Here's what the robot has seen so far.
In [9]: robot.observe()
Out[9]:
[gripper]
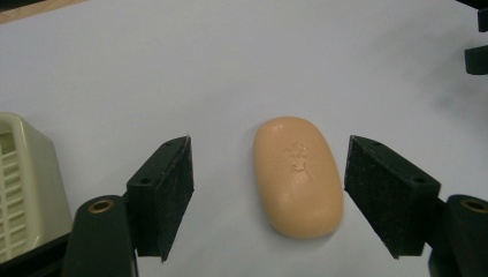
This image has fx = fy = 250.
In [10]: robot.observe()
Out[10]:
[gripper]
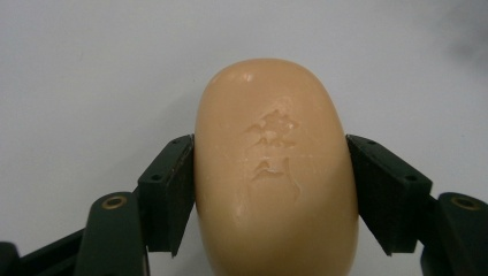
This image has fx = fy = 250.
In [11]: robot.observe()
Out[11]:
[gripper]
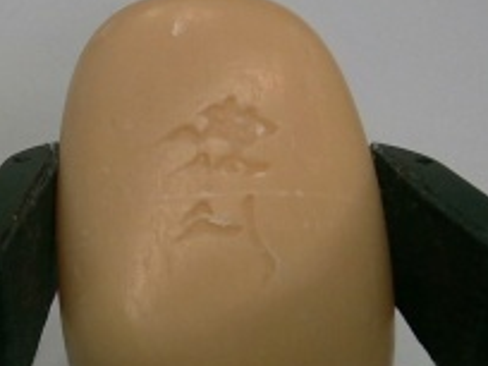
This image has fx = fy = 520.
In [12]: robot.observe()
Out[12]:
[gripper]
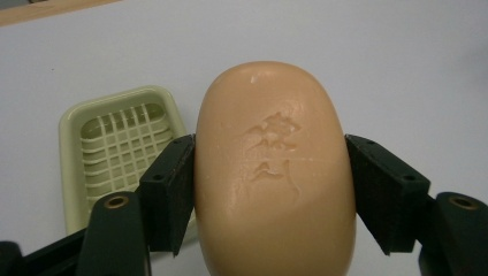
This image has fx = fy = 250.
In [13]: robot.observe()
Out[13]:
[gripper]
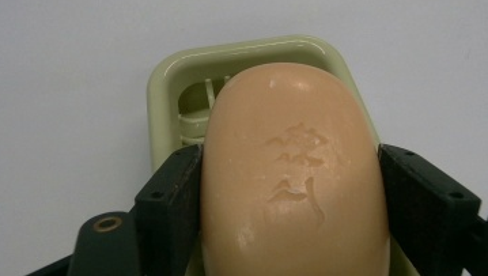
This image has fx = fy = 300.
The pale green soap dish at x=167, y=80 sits 0.124 meters from the camera.
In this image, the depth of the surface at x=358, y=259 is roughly 0.070 meters.
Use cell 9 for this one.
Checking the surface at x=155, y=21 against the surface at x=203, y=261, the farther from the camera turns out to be the surface at x=155, y=21.
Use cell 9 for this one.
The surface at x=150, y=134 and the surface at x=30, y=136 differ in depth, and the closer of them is the surface at x=30, y=136.
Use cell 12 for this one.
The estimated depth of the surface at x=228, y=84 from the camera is 0.089 meters.
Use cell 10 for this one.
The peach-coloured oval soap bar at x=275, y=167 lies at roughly 0.075 meters from the camera.
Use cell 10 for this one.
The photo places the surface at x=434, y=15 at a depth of 0.194 meters.
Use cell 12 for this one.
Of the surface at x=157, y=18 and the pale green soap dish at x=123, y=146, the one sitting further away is the surface at x=157, y=18.
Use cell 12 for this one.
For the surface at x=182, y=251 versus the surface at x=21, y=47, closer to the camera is the surface at x=182, y=251.
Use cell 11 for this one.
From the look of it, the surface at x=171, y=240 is 0.075 meters from the camera.
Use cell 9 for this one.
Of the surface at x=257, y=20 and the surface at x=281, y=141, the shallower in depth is the surface at x=281, y=141.
